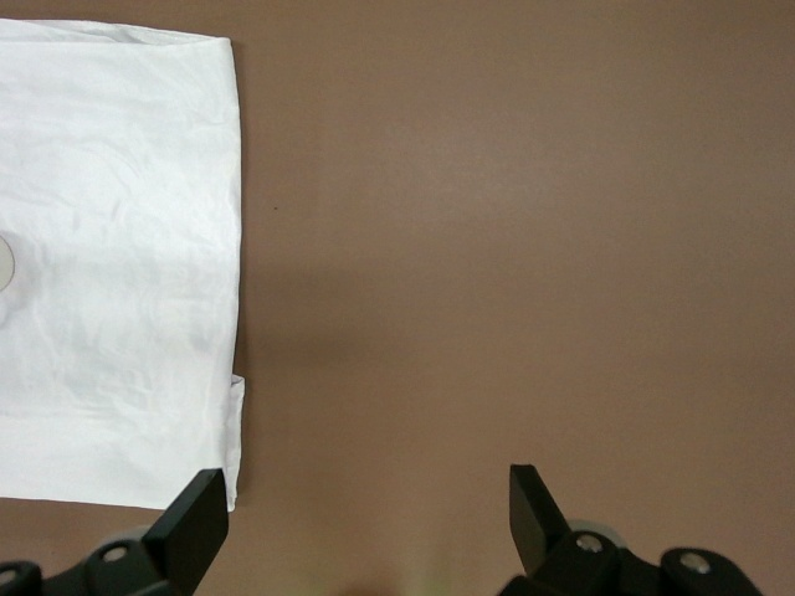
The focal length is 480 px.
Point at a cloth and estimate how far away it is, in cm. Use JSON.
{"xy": [122, 396], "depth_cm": 62.3}
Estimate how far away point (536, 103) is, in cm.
58.6
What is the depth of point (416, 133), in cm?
59.1
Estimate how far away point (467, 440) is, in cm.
65.9
